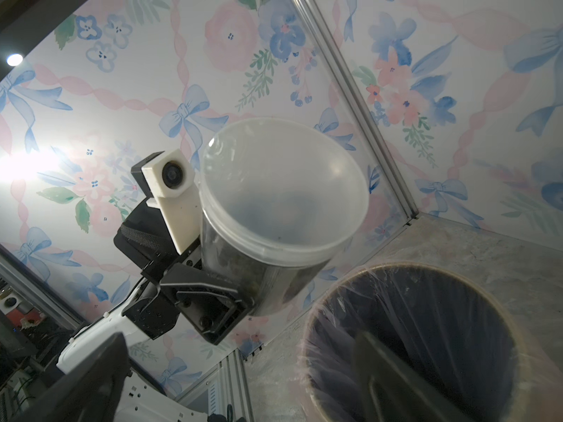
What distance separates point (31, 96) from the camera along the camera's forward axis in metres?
0.45

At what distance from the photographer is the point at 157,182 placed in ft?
0.56

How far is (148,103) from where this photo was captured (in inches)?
21.13

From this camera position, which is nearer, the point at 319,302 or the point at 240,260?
the point at 240,260

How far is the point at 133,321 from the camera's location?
259 millimetres

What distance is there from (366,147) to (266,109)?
33.4 centimetres

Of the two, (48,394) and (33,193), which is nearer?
(48,394)

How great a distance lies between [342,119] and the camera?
29.03 inches

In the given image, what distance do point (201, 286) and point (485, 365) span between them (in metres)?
0.35

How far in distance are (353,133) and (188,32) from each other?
51.9 cm

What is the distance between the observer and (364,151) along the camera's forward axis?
782mm

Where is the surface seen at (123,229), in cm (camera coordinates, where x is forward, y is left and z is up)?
(22.0, 16.2, -1.8)

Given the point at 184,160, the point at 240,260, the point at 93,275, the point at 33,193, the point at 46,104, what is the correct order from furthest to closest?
the point at 93,275
the point at 33,193
the point at 46,104
the point at 184,160
the point at 240,260

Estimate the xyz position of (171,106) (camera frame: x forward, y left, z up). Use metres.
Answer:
(0.558, 0.278, 0.244)

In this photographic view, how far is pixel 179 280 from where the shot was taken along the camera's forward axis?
0.16m

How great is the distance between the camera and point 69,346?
29.2 centimetres

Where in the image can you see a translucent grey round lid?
(282,182)

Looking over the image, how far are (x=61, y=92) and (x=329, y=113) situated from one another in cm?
68.4
